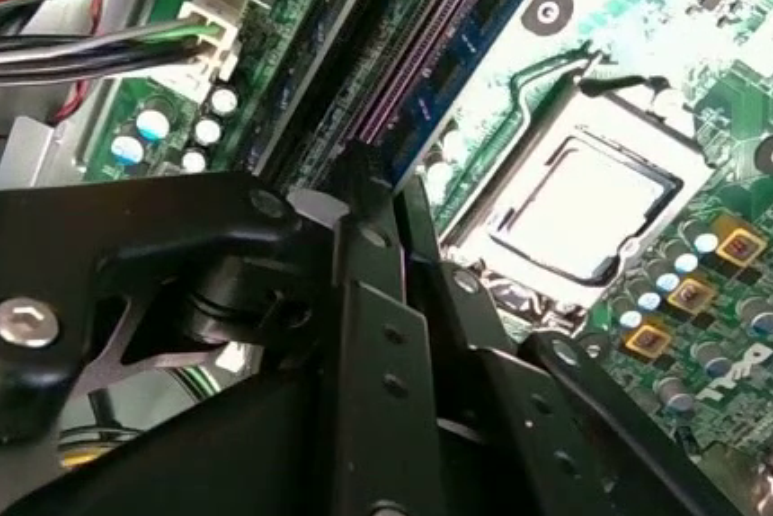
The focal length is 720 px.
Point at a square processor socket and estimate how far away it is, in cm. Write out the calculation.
Pixel: (597, 180)
Edges: (509, 278), (650, 114)
Apparent size = √((650 - 509)² + (278 - 114)²) = 216 px
Actual size ≈ 5.5 cm
Distance = focal length × actual size / apparent size = 720 × 5.5 / 216 = 18.3 cm
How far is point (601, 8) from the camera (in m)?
0.162
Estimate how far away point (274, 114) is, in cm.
15.9
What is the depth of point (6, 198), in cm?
8.8
